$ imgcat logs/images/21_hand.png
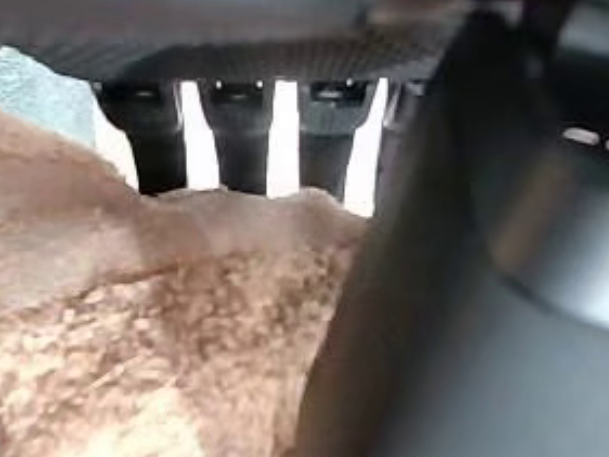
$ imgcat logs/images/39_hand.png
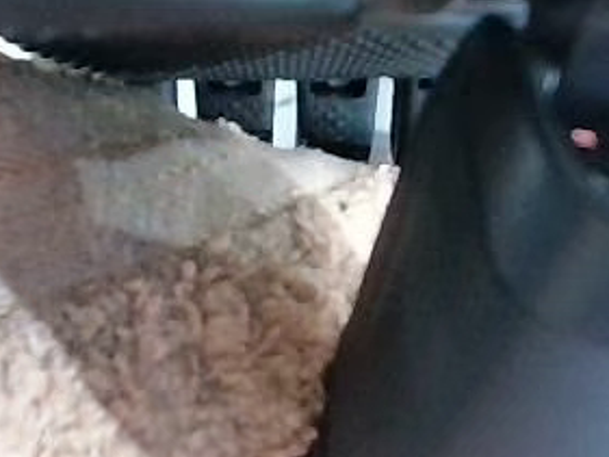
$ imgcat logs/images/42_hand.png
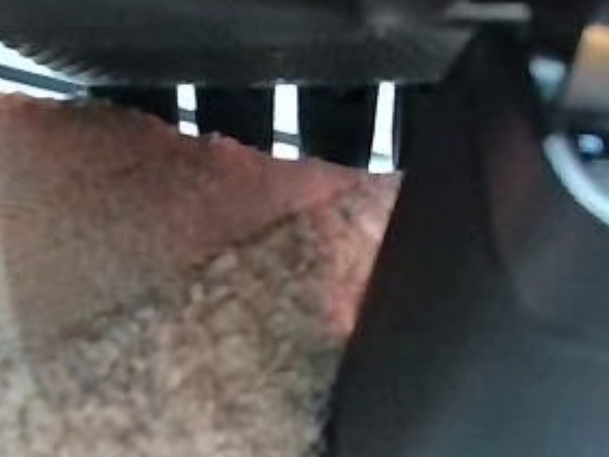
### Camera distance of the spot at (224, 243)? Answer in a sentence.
Looking through the camera, the spot at (224, 243) is about 0.096 m away.

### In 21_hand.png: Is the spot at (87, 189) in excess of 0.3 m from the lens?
no

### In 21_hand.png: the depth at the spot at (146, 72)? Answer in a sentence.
The spot at (146, 72) sits 0.094 m from the camera.

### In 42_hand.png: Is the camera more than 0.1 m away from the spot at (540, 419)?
no

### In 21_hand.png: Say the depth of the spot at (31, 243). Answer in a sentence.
The spot at (31, 243) has a depth from the camera of 0.116 m.

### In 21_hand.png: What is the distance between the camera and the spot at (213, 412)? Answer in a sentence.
The distance between the lens and the spot at (213, 412) is 0.103 m.

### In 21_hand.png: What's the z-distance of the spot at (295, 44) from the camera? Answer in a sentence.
The spot at (295, 44) appears at a camera distance of 0.081 m.

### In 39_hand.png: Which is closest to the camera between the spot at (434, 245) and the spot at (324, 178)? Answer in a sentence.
Of the spot at (434, 245) and the spot at (324, 178), the lower depth value goes to the spot at (434, 245).

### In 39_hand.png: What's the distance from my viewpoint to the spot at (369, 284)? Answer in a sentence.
The camera sees the spot at (369, 284) at a depth of 0.076 m.

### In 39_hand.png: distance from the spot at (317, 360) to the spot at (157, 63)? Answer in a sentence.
The Euclidean distance from the spot at (317, 360) to the spot at (157, 63) measures 0.041 m.

